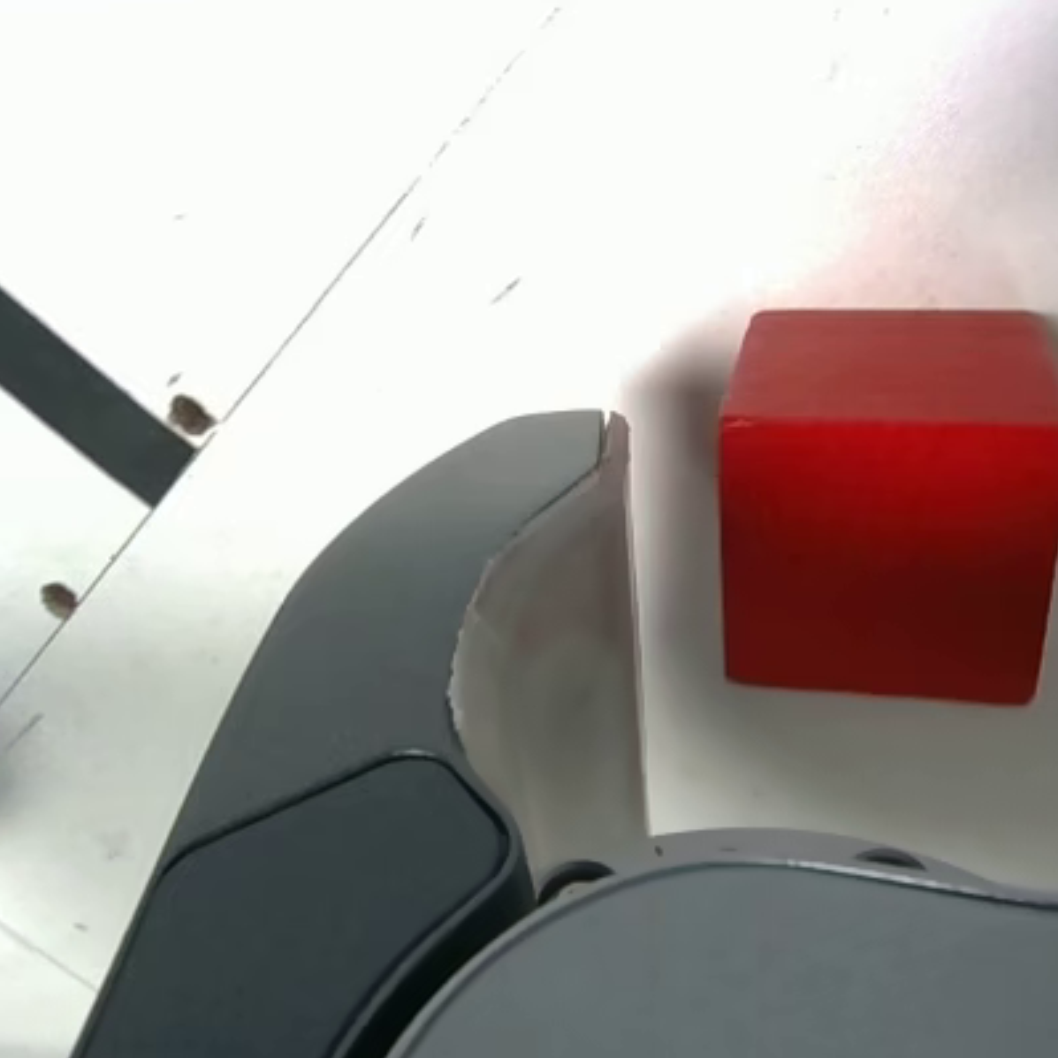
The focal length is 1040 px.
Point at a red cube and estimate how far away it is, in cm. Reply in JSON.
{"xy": [897, 449], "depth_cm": 11.8}
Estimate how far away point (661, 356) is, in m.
0.163
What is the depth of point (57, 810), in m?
0.264
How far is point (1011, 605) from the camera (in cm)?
12.4
